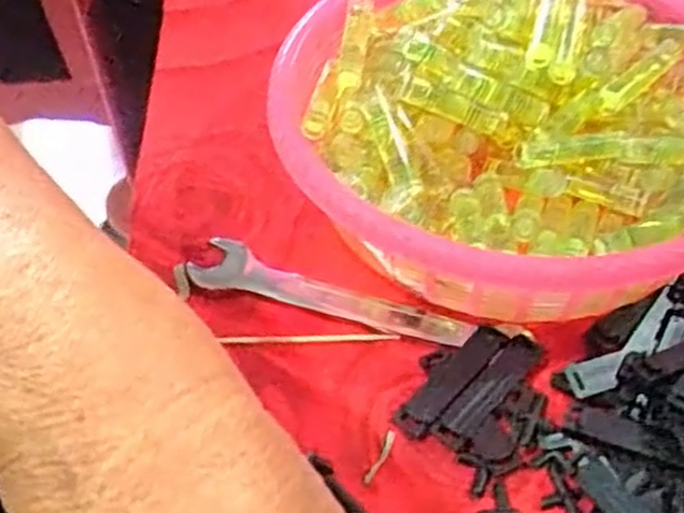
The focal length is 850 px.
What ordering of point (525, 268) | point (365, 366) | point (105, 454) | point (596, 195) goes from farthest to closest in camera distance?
point (596, 195), point (365, 366), point (525, 268), point (105, 454)

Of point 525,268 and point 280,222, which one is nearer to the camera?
point 525,268

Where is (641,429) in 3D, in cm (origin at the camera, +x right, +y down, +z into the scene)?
(9.0, 5.2, 25.1)

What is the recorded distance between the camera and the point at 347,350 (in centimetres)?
27.8

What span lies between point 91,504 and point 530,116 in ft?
0.744

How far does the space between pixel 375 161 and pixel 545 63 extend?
75 millimetres

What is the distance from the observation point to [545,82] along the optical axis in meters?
0.310

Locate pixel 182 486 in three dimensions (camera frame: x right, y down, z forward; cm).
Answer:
(-2.4, 3.5, 12.9)

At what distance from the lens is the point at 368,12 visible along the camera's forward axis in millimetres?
325

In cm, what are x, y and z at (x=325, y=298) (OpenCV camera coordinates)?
(-0.6, 1.4, 28.9)

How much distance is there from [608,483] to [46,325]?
173 millimetres

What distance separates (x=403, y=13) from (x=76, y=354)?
221mm

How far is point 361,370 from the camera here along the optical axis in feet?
0.889

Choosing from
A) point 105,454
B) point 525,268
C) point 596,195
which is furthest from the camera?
point 596,195

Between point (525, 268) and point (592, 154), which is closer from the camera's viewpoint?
point (525, 268)

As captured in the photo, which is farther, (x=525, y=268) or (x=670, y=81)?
(x=670, y=81)

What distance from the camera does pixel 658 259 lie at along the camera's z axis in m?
0.238

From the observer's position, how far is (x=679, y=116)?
0.309 m

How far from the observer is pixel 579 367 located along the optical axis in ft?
0.865

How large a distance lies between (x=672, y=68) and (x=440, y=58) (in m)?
0.089

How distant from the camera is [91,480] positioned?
5.08 inches

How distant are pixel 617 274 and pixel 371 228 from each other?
7.2cm

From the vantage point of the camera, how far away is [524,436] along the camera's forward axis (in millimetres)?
255
